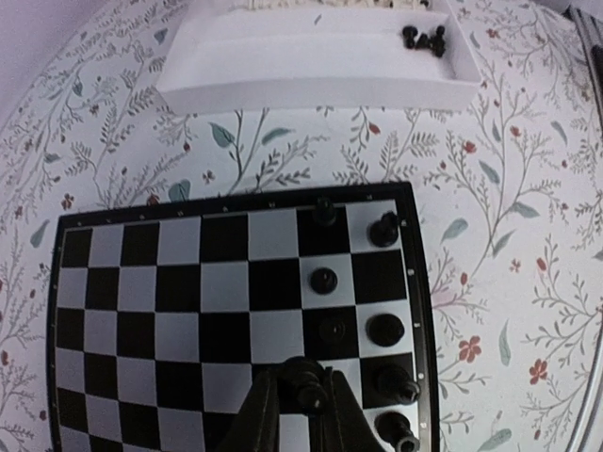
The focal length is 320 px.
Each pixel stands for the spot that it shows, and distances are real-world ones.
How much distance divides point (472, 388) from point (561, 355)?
0.080 m

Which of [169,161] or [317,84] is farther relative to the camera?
[169,161]

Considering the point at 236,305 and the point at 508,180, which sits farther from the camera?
the point at 508,180

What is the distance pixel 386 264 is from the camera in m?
0.188

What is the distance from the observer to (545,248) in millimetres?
196

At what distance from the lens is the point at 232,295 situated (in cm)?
19.0

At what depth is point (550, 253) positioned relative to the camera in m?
0.194

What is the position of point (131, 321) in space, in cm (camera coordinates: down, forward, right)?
(6.7, 18.9, -11.2)

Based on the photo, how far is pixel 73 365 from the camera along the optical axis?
180 mm

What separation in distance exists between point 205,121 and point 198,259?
0.124 m

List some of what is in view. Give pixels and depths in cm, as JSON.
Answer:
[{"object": "white tray", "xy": [311, 66], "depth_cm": 26.6}]

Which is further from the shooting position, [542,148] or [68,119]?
[68,119]

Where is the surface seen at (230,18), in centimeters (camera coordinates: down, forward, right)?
(-20.1, 27.0, -6.8)

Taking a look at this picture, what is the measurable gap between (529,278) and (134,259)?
11.16 inches

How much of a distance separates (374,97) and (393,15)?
0.106 meters

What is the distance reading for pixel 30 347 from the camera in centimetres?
20.2

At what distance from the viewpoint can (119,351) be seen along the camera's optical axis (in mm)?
182

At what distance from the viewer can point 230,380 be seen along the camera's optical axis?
0.566 feet
